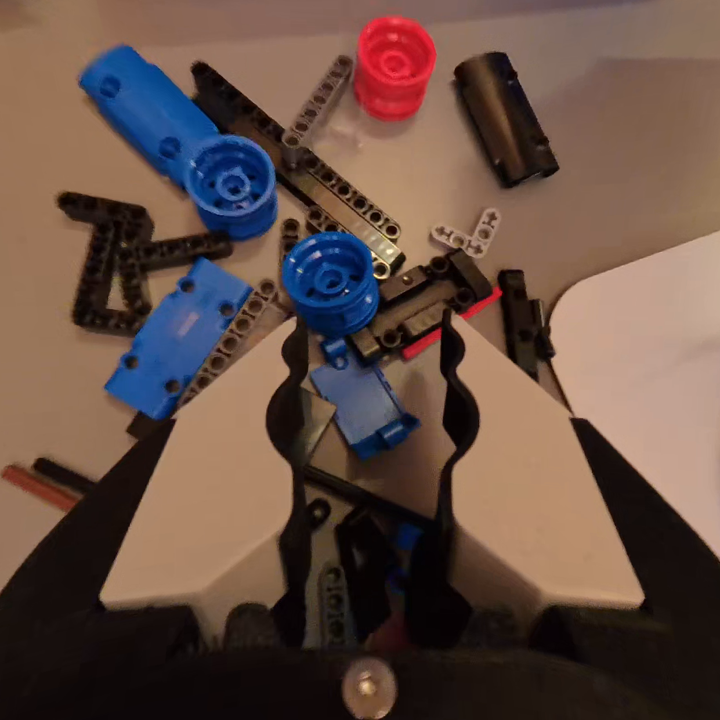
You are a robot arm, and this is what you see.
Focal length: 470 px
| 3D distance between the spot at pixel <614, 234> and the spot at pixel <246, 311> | 15.6 centimetres |
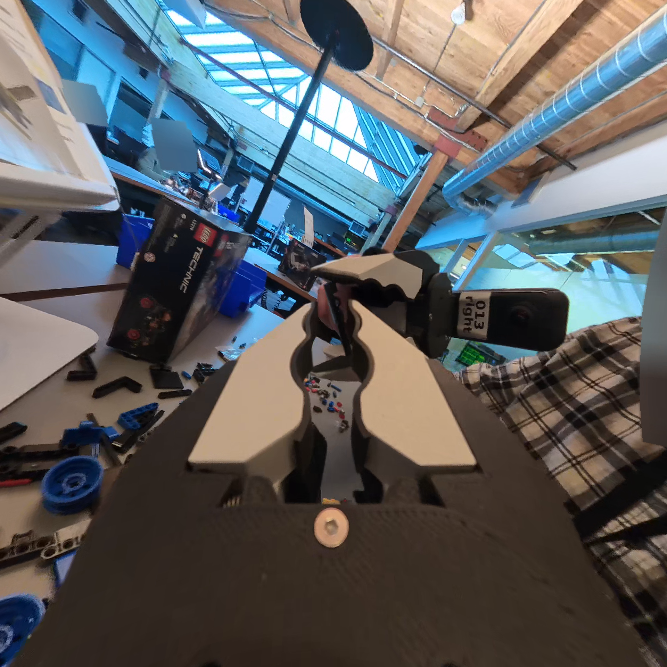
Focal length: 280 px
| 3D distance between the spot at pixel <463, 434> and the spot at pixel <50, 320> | 45.9 centimetres |
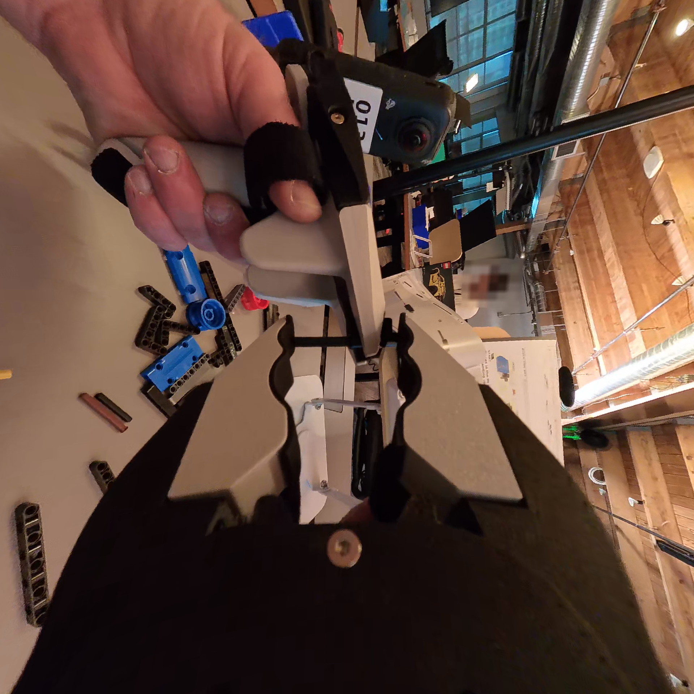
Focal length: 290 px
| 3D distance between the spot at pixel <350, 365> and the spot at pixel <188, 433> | 61.1 centimetres |
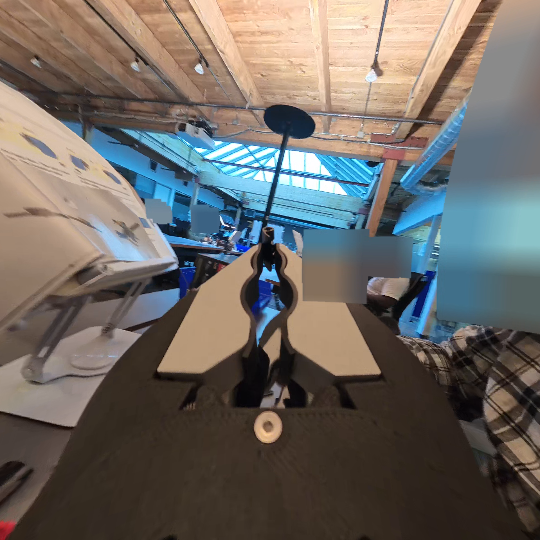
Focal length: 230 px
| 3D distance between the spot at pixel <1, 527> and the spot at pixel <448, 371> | 55.2 centimetres |
